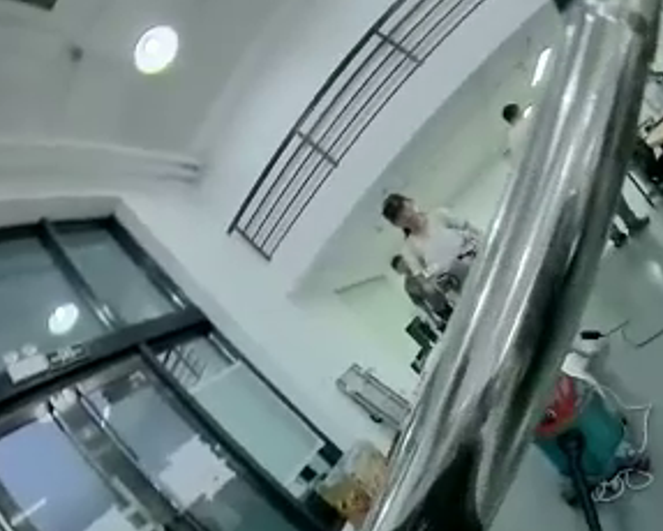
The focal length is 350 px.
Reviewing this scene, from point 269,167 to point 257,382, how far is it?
286.3 cm

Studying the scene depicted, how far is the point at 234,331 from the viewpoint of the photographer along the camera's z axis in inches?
149.35

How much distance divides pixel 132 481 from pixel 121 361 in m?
1.13

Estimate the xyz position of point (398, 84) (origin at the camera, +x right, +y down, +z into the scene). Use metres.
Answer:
(0.741, -2.204, 4.216)

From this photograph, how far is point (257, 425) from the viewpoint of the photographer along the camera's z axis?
124.95 inches

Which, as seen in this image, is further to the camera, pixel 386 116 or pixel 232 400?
pixel 386 116

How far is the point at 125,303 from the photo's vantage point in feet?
11.79

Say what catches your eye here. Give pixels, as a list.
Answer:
- wand (504, 312)

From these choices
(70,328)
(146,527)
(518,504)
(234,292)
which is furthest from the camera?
(234,292)

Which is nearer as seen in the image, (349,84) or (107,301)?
(107,301)

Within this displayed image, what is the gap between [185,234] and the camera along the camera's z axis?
14.829 ft

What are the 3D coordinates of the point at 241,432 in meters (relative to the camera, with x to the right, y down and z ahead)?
(-0.888, 1.514, 2.994)

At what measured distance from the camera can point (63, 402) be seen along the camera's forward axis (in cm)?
219.5

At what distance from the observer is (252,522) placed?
221.0 centimetres

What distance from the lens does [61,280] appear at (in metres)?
3.24

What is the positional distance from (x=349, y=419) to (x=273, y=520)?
4.818ft

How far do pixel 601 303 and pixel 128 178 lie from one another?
17.900 feet

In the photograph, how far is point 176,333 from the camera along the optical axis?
138.36 inches
